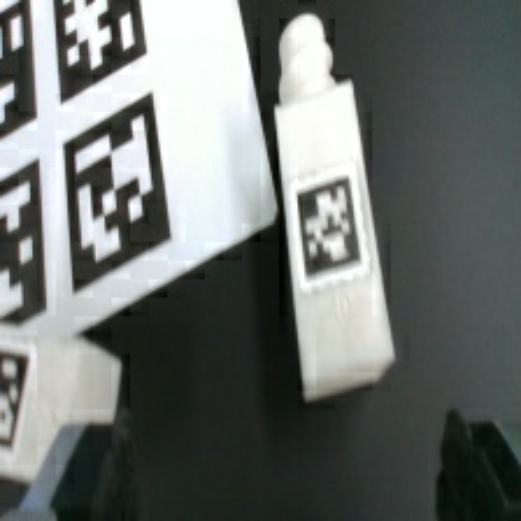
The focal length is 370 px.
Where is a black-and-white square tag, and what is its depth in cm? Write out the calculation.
Location: (96, 38)
Edge pixels: (59, 51), (143, 43)
Size in the image = √((143 − 59)² + (51 − 43)²) = 84 px
Actual size ≈ 4.7 cm
Distance from the camera = focal length × actual size ÷ size in the image = 370 × 4.7 ÷ 84 = 20.7 cm
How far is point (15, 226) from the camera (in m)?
0.182
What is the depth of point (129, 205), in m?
0.177
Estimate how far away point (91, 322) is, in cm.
16.8
